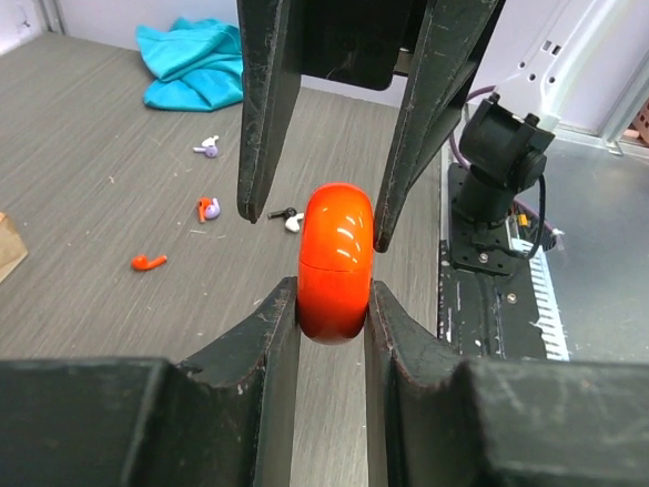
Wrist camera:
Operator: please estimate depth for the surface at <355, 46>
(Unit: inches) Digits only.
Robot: 6.5
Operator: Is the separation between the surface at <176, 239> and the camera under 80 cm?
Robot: Yes
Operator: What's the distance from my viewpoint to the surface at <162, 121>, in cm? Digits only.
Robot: 61.3
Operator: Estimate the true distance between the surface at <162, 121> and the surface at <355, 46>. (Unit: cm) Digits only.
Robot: 51.7
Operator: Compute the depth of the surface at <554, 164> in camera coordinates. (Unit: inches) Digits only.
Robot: 26.1
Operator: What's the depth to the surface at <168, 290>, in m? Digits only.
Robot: 0.417
